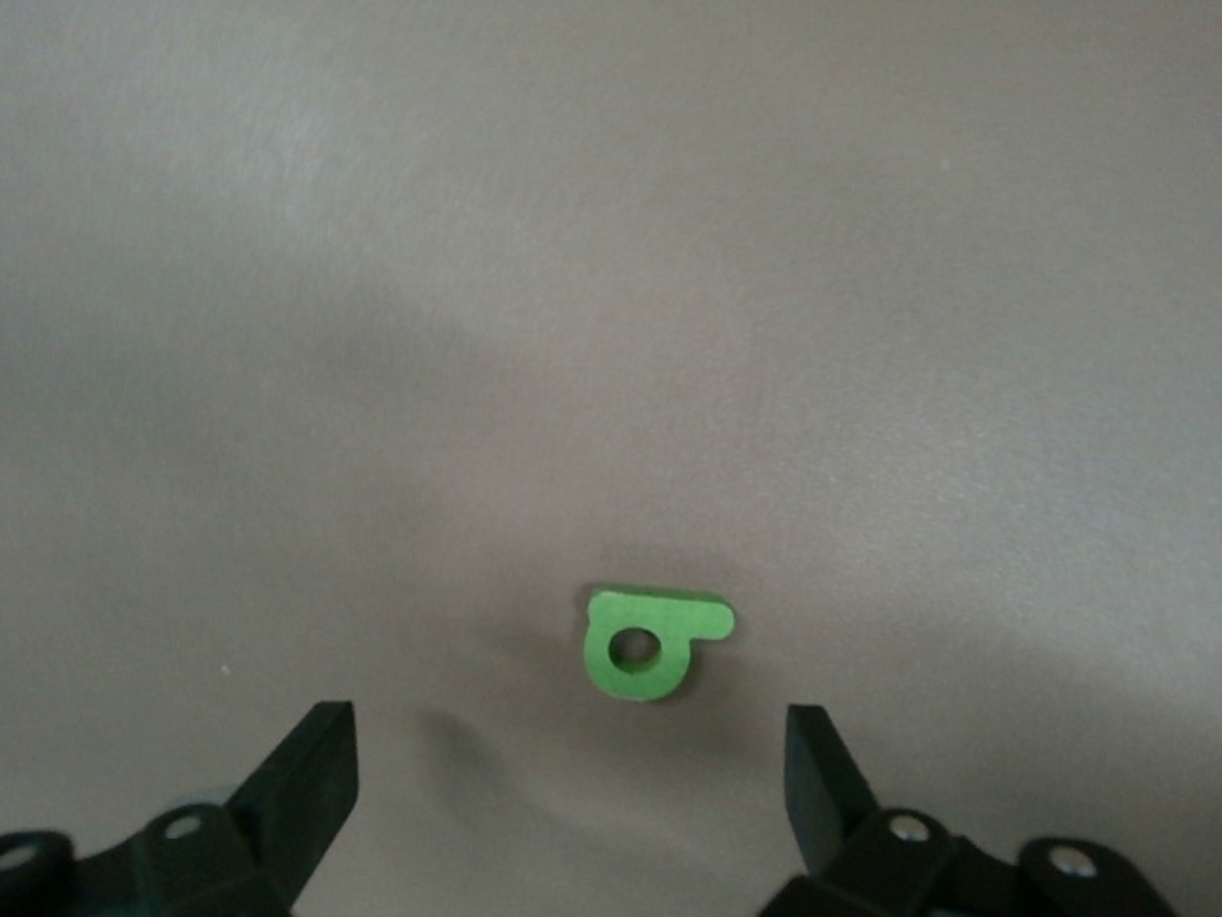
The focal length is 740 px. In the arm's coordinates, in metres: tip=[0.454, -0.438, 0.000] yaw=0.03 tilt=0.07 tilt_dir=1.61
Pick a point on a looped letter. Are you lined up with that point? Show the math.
Looped letter: at (652, 644)
Spot straight below the gripper: (572, 734)
Offset right in the image ≈ 0.019 m
Offset up in the image ≈ 0.021 m
Image right, in the arm's axes = (cos(yaw), sin(yaw)) = (cos(0.03), sin(0.03)) = (1.000, 0.030)
Image up, in the arm's axes = (-sin(yaw), cos(yaw)) = (-0.030, 1.000)
Move = offset right · image right + offset up · image up = 0.019 · (1.000, 0.030) + 0.021 · (-0.030, 1.000) = (0.018, 0.022) m
New position = tip + move = (0.454, -0.438) + (0.018, 0.022) = (0.472, -0.416) m
Length of the move = √(0.018² + 0.022²) = 0.028 m
Lined up (within 0.02 m)? 0.028 ≥ 0.02, so no
